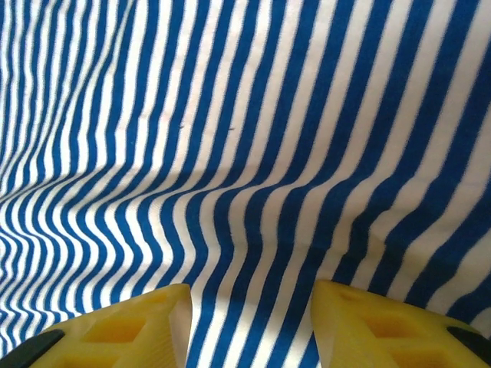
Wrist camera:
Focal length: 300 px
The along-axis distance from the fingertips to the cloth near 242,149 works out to 0.027 metres.
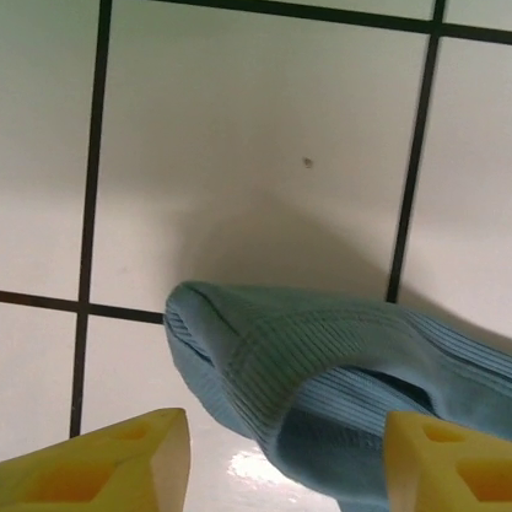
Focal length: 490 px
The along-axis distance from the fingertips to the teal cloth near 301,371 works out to 0.011 metres.
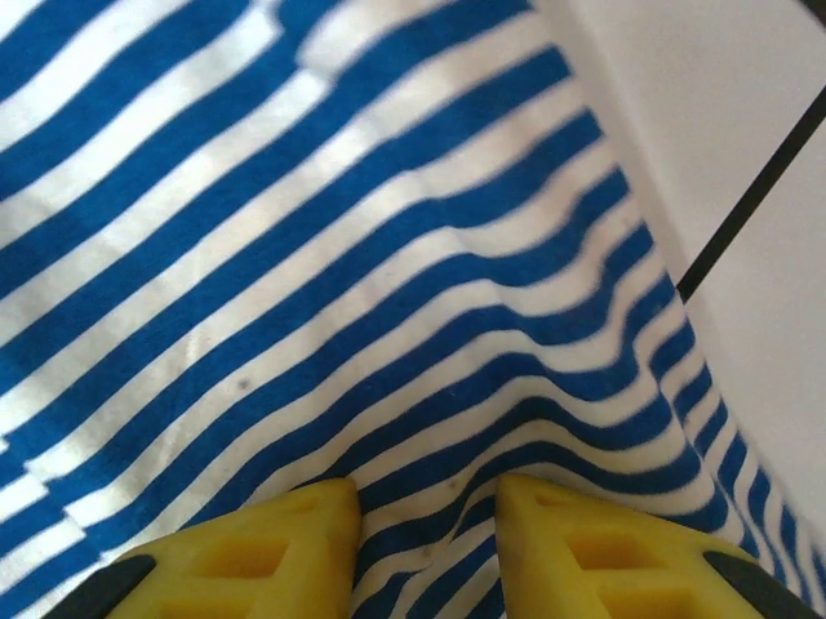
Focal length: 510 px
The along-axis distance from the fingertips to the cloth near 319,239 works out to 0.009 metres.
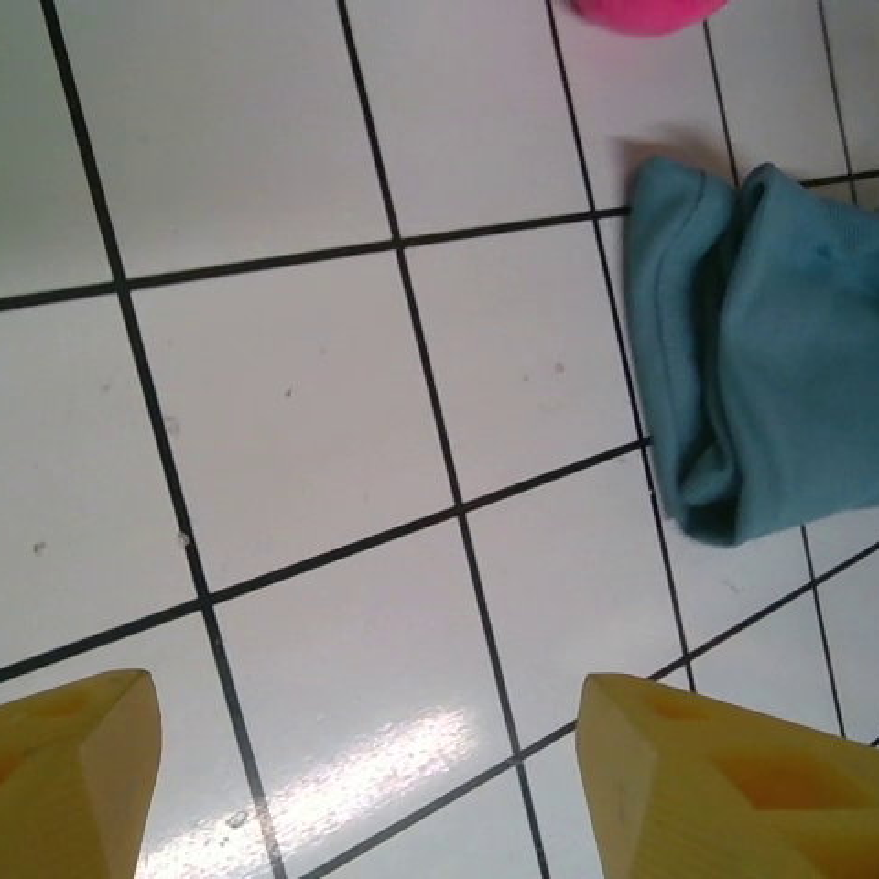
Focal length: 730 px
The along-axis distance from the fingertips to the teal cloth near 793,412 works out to 0.225 metres.
